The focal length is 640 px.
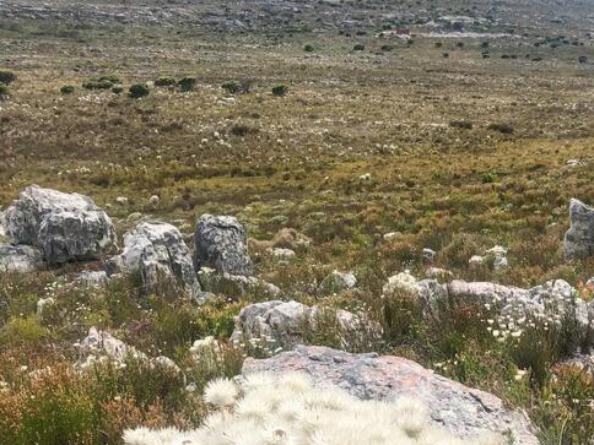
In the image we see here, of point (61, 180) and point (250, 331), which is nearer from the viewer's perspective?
point (250, 331)

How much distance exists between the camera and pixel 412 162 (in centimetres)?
3539

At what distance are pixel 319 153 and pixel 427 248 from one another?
895 inches

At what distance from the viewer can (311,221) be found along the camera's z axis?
2278cm

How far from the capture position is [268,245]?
62.0 feet

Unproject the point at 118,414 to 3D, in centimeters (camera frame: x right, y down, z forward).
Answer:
(-110, 120, 426)

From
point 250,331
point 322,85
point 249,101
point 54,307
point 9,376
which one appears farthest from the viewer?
point 322,85

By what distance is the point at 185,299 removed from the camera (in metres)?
11.0

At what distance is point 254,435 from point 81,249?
16.1 metres

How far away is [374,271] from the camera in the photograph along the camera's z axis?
13702 millimetres

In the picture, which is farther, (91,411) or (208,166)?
(208,166)

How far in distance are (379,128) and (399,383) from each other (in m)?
44.4

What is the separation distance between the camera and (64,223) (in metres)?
17.8

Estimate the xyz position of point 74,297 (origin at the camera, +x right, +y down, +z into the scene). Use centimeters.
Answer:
(-417, 139, 1288)

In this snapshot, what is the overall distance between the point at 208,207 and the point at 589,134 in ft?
101

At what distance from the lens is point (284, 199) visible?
27.9 meters

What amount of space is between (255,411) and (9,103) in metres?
56.6

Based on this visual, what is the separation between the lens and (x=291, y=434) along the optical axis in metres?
2.49

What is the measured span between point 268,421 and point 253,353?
3.98 metres

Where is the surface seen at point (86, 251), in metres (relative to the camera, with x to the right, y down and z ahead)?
(-5.45, 0.74, 17.70)

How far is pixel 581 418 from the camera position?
3.72 meters

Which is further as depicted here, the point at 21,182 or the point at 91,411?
the point at 21,182

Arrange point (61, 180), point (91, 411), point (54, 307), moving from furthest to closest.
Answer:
point (61, 180), point (54, 307), point (91, 411)
